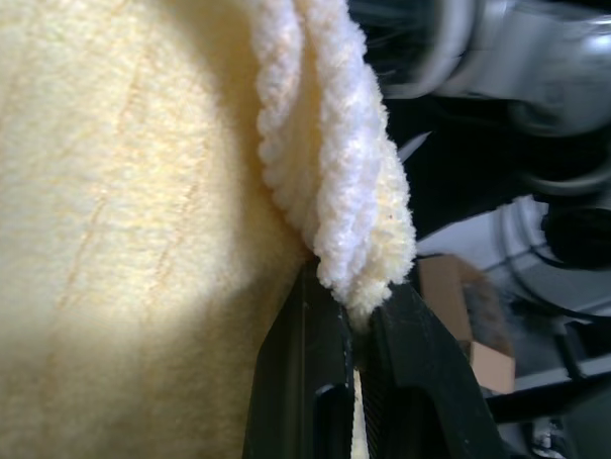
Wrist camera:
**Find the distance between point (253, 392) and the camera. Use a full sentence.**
The distance from the camera to point (253, 392) is 6.4 centimetres.

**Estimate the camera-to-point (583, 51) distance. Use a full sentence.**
Relative to the camera, point (583, 51) sits at a depth of 19.0 centimetres.

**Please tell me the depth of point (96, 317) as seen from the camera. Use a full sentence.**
Looking through the camera, point (96, 317) is about 7.3 centimetres away.

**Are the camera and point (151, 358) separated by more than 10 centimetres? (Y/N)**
N

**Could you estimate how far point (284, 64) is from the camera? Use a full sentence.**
Seen from the camera, point (284, 64) lies at a depth of 6.8 centimetres.

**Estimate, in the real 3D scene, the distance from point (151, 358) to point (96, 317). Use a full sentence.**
Measured point to point, point (151, 358) and point (96, 317) are 1.3 centimetres apart.

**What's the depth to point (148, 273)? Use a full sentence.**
Seen from the camera, point (148, 273) lies at a depth of 7.6 centimetres.

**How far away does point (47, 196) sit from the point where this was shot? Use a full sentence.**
From the viewpoint of this photo, point (47, 196) is 6.8 centimetres away.

